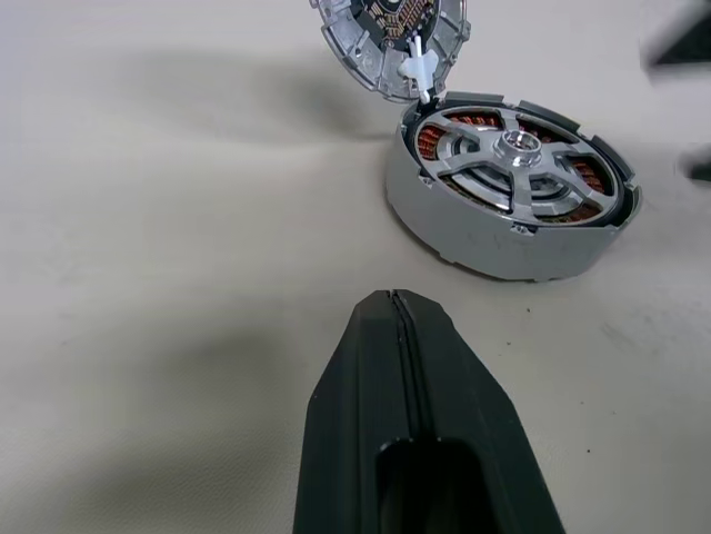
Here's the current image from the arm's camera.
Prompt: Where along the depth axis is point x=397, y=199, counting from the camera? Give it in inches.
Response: 7 in or so.

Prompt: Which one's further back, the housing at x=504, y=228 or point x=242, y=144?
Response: Probably point x=242, y=144.

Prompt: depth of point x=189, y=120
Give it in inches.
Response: Somewhere near 8 in.

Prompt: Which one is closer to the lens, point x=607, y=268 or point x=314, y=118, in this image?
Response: Point x=607, y=268, it seems.

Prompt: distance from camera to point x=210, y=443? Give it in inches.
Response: 4 in, roughly.

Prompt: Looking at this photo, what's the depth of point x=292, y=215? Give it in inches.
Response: Looks like 7 in.

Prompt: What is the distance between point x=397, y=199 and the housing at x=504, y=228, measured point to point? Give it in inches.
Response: That's roughly 2 in.

